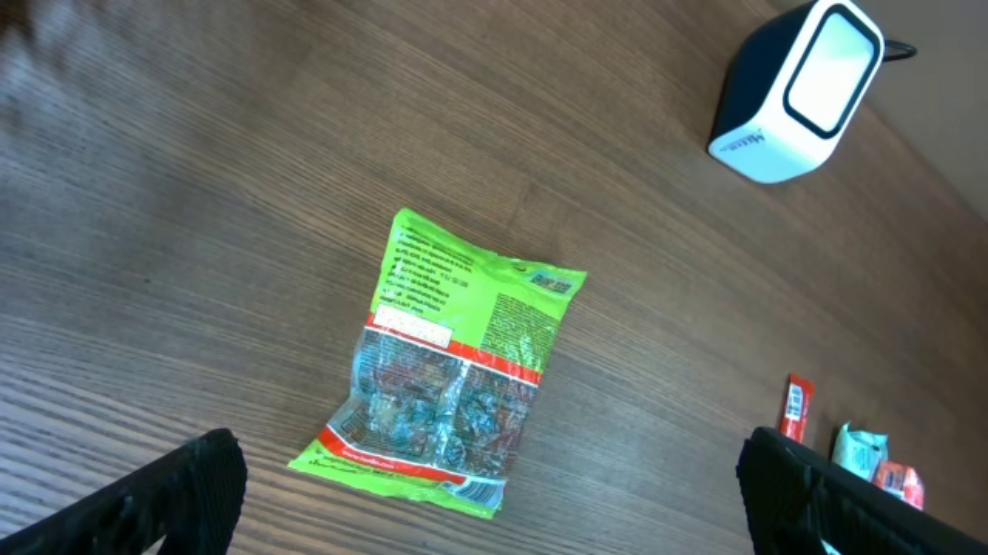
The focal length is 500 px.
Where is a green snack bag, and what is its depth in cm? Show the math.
Location: (417, 441)
Opposite edges: (391, 495), (482, 250)
Apparent size = sqrt((482 - 391)**2 + (495 - 250)**2) = 261 px
True size ~ 15.8 cm
Distance = focal length * true size / apparent size = 500 * 15.8 / 261 = 30.3 cm
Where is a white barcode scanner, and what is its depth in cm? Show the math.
Location: (808, 60)
Opposite edges: (736, 55), (850, 117)
Apparent size = sqrt((850 - 736)**2 + (117 - 55)**2) = 130 px
True size ~ 10.3 cm
Distance = focal length * true size / apparent size = 500 * 10.3 / 130 = 39.6 cm
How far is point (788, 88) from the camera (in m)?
0.373
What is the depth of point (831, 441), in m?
0.504
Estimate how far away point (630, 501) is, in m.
0.395
